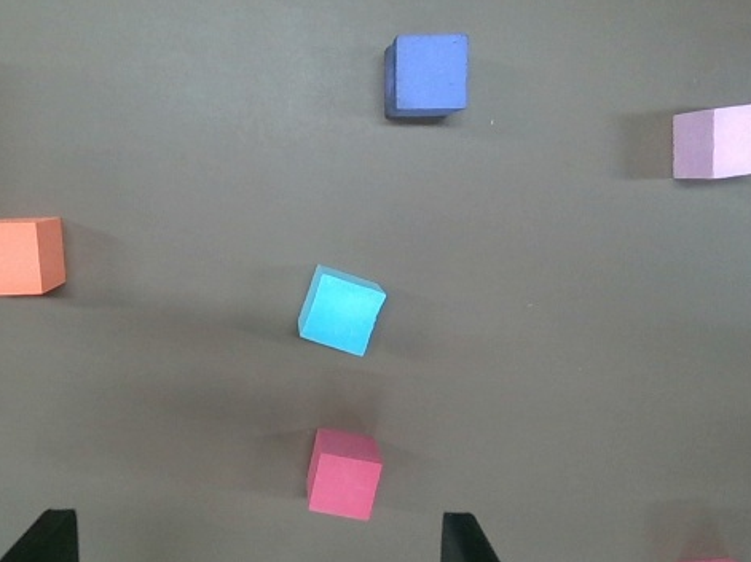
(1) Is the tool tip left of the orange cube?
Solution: No
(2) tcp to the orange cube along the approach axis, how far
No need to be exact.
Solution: 366 millimetres
